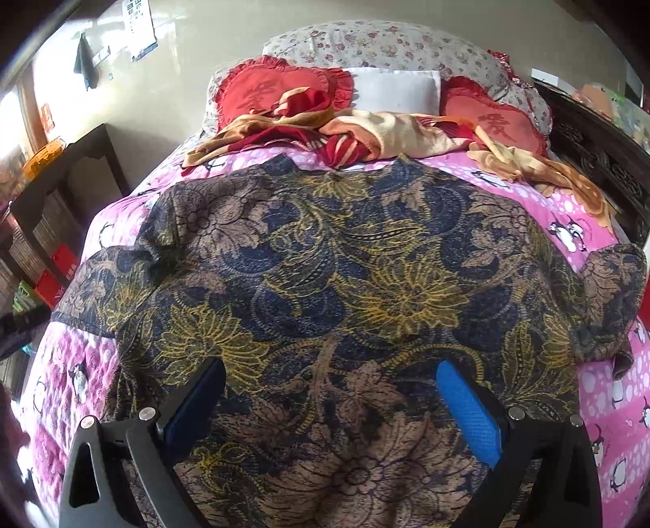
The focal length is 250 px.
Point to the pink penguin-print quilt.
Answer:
(609,406)

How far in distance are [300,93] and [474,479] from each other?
48.6 cm

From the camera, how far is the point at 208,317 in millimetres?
197

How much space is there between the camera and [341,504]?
0.383ft

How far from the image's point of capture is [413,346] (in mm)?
174

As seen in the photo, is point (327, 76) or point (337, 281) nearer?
point (337, 281)

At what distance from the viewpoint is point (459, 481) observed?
115mm

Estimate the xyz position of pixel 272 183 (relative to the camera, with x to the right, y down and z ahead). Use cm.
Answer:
(-5.6, -10.7, 23.6)

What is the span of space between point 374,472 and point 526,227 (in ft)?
0.840

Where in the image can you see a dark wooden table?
(65, 169)

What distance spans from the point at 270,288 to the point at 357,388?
0.110 meters

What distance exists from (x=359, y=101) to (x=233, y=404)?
2.347 feet

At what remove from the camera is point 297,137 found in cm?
29.6

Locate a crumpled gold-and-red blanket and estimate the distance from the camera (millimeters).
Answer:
(365, 130), 273 millimeters

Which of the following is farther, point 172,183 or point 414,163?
point 172,183

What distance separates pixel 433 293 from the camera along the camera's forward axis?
18.8cm

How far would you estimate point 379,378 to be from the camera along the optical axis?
0.167 metres

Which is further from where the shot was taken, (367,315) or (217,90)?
(217,90)

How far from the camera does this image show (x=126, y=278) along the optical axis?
0.207m

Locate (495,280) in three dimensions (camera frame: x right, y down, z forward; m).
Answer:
(0.142, -0.007, 0.178)

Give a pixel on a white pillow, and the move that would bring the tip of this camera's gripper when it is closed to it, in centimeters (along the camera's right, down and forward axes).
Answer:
[398, 87], offset (20.1, -60.8, 39.3)
